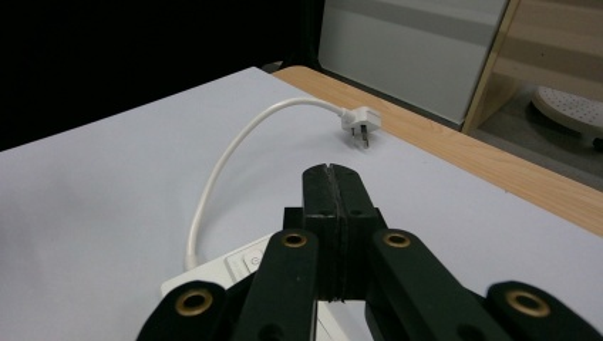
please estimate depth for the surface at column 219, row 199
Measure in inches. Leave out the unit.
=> 11.3
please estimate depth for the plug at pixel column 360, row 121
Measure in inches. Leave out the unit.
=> 12.7
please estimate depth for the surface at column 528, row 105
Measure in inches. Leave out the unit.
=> 64.0
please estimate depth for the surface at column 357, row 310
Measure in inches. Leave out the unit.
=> 8.1
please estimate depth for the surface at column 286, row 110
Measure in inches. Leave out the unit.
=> 16.2
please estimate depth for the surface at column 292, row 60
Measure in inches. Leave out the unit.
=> 52.5
